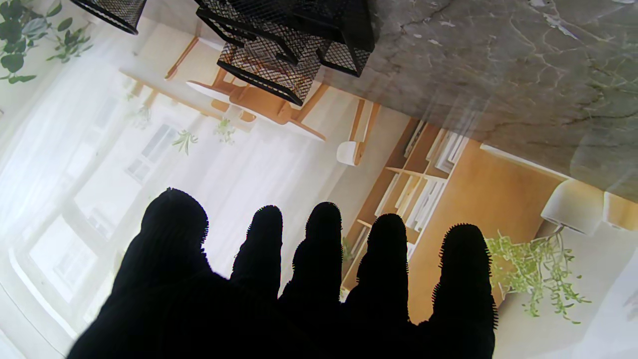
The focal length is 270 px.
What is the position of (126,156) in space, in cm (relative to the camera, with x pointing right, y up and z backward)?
(-46.4, 6.7, -67.7)

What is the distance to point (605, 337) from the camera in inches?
15.37

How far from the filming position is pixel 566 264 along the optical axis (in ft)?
1.385

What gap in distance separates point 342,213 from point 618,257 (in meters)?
0.420

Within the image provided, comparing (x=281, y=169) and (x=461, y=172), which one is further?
(x=281, y=169)

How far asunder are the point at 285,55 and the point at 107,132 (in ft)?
2.179

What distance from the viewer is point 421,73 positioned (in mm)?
332

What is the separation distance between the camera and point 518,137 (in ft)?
1.243

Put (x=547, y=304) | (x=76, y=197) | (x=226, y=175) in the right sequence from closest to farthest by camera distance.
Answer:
(x=547, y=304) < (x=226, y=175) < (x=76, y=197)

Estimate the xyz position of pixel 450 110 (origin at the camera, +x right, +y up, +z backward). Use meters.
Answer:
(0.203, 0.107, -0.399)

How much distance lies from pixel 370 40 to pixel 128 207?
62.4 cm

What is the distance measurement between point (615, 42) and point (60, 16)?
49.73 inches

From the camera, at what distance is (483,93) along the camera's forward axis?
1.006 ft

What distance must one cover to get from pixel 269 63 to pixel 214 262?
0.405 metres

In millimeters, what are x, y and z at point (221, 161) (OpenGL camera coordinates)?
(-196, 47, -589)

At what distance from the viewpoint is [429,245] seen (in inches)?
18.12

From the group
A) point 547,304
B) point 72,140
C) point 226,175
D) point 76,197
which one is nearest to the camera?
point 547,304

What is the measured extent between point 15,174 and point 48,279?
0.338m

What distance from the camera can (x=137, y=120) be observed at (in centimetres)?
71.4

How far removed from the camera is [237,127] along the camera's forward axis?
602mm

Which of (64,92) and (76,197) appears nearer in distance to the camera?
(76,197)

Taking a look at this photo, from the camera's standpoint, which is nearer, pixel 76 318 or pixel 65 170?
pixel 76 318

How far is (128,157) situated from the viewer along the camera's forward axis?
2.214ft
